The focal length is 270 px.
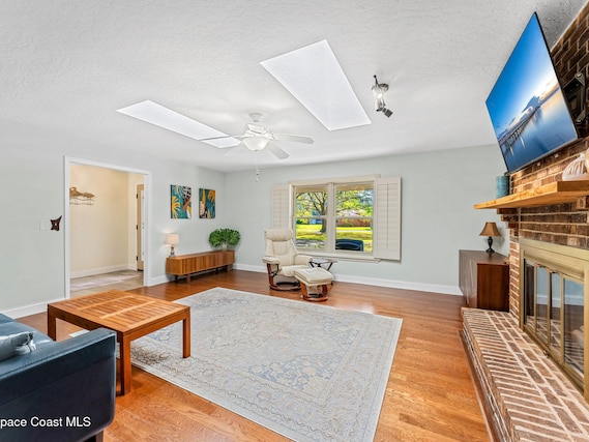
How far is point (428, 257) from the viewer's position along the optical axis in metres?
4.63

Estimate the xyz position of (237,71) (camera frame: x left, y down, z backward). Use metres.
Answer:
(0.44, -1.14, -2.03)

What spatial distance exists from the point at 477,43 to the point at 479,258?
252 centimetres

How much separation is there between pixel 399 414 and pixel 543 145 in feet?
6.09

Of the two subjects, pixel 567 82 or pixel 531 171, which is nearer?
pixel 567 82

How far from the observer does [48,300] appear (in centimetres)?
338

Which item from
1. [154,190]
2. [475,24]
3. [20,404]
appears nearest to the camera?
[20,404]

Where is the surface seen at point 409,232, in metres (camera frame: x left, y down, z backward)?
(-1.97, 0.20, -4.77)

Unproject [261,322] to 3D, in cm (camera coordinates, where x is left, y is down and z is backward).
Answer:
(40, 118, -311)

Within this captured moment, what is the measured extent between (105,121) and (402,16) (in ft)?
10.5

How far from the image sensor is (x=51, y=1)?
1359 mm

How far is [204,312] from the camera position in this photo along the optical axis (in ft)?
11.2

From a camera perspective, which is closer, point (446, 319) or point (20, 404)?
point (20, 404)

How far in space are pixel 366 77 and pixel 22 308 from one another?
181 inches

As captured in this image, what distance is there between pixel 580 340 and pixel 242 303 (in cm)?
323

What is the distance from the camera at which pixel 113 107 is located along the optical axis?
2657 millimetres

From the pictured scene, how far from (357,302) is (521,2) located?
11.2ft

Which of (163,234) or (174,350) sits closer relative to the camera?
(174,350)

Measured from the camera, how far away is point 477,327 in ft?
7.94

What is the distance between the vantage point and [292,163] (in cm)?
548

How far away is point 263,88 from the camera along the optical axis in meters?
2.30

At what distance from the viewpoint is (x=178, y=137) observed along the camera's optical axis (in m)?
3.68

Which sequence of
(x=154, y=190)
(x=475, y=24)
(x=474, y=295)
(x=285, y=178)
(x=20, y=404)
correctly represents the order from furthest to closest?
(x=285, y=178) → (x=154, y=190) → (x=474, y=295) → (x=475, y=24) → (x=20, y=404)
